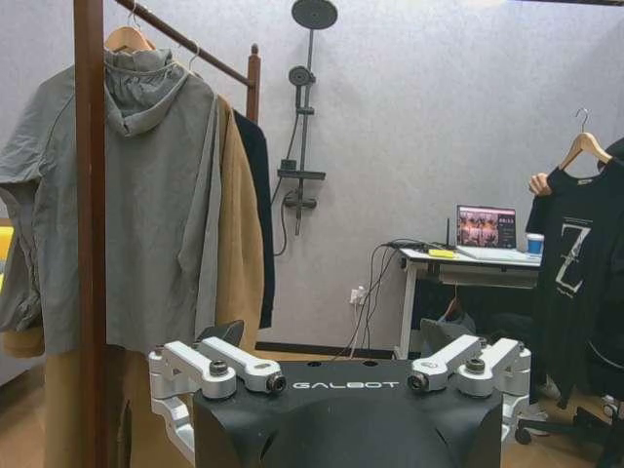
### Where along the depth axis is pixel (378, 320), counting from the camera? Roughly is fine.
239 cm

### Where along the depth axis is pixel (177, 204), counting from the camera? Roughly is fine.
86 cm

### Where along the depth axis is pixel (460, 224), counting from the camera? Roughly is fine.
214 cm

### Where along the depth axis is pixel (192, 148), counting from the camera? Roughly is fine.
85 cm

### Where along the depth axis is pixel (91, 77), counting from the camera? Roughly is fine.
76 cm

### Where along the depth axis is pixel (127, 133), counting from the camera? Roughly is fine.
81 cm

